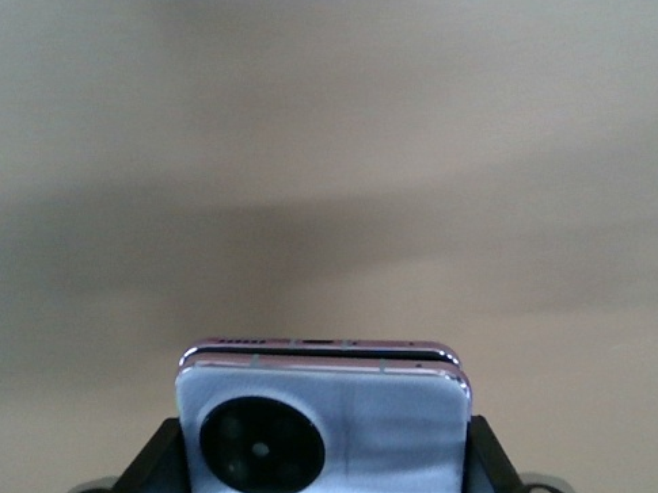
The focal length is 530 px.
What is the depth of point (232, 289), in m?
0.290
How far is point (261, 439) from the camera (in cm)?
13.5
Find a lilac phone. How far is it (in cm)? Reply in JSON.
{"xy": [320, 447], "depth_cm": 13.5}
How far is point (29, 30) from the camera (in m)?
0.222
